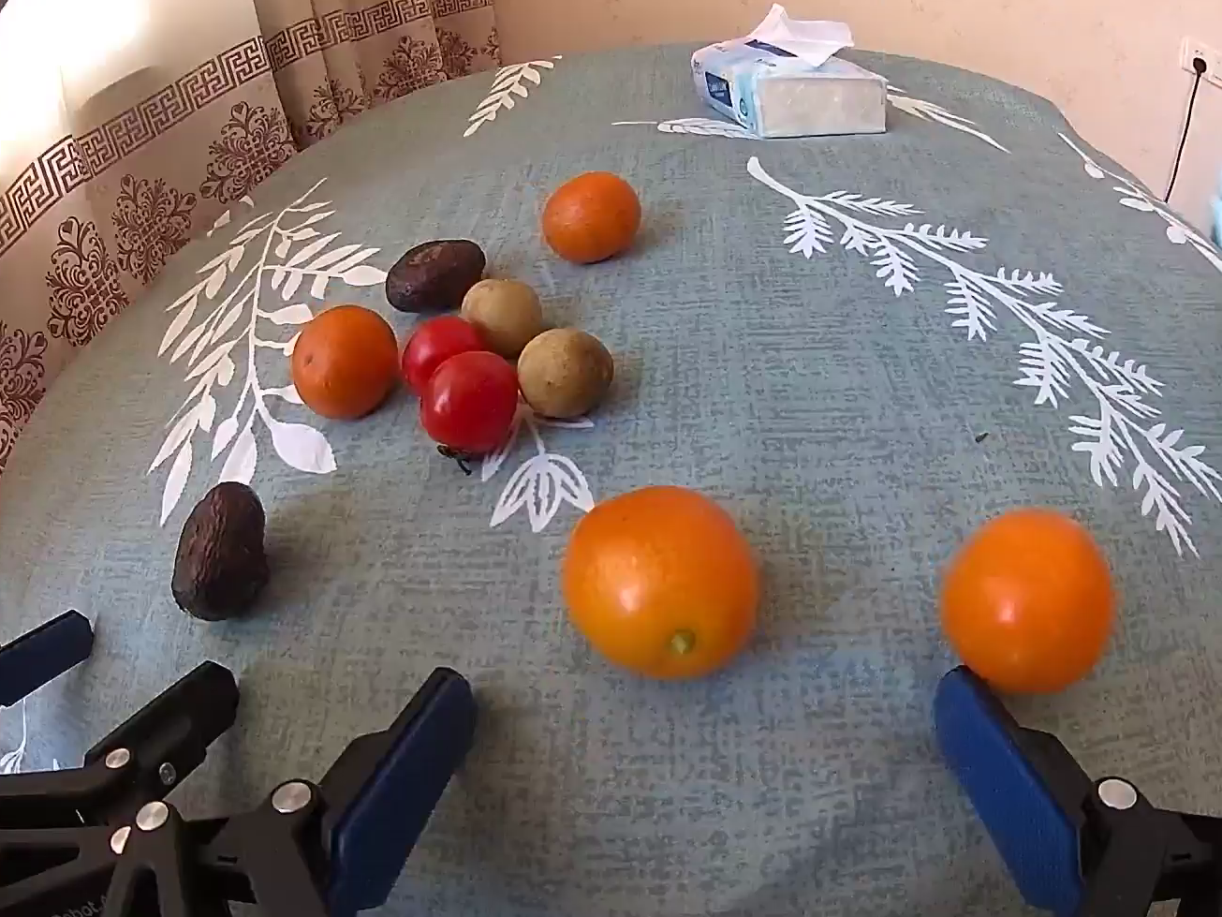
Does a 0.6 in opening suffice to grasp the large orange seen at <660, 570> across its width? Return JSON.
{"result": false}
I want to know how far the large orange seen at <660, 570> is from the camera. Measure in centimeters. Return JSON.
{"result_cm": 9.7}
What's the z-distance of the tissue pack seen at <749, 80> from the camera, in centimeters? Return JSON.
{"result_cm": 26.6}
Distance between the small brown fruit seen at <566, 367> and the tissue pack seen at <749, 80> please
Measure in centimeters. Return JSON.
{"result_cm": 25.4}
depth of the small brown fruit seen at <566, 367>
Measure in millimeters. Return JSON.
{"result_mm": 146}
